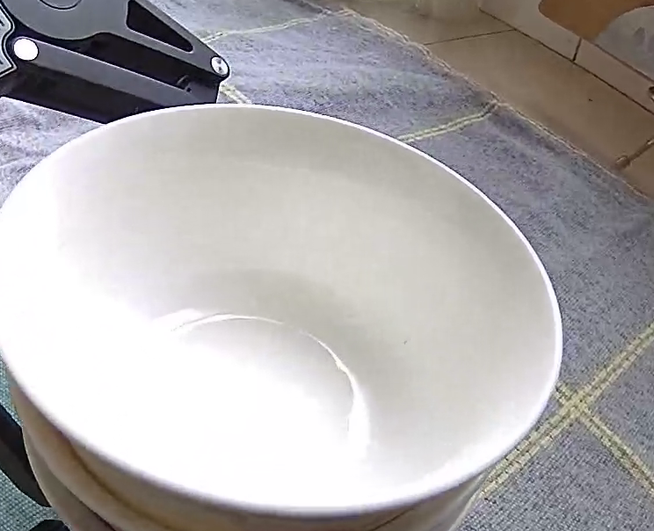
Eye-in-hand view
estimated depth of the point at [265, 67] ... 14.3 inches
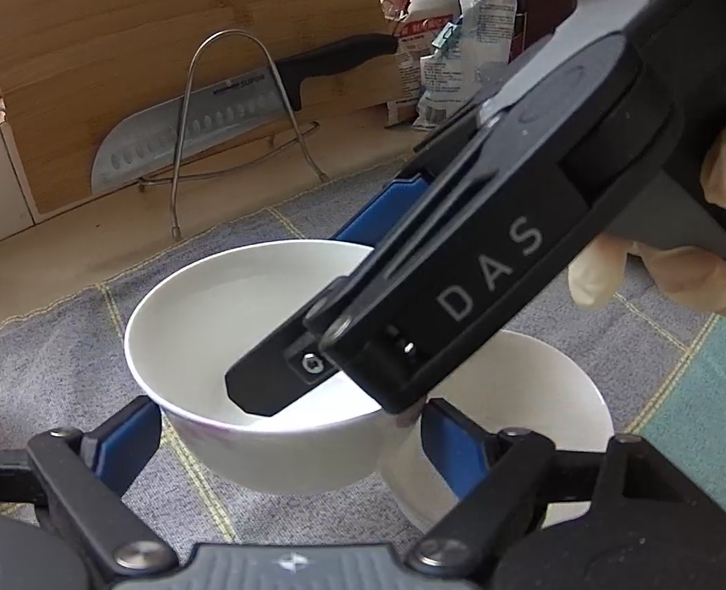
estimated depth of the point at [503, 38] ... 19.8 inches
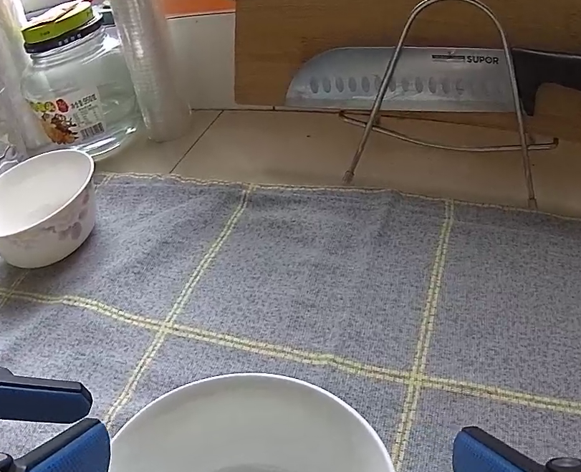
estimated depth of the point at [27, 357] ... 12.2 inches
